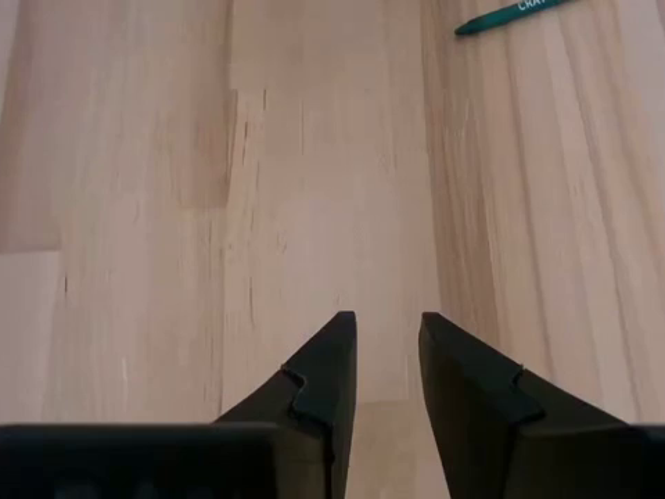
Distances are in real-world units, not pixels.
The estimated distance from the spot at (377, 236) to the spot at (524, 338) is 8.9 cm.
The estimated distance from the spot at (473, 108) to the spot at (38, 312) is 26.0 cm.
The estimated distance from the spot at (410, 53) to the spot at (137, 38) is 16.6 cm.
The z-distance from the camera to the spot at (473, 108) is 24.9 cm.
